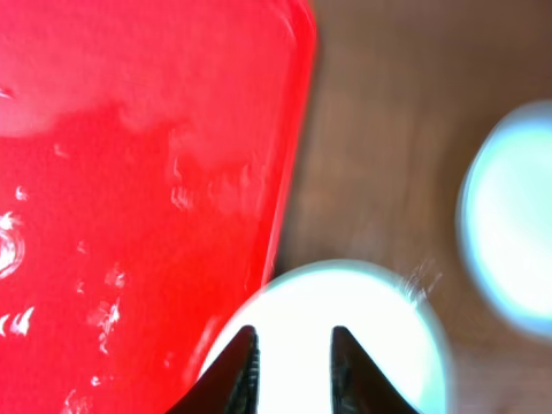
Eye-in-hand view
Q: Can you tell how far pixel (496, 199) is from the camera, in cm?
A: 31.1 cm
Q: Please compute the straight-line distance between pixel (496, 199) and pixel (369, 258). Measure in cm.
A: 13.1 cm
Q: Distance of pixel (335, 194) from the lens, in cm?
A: 28.2 cm
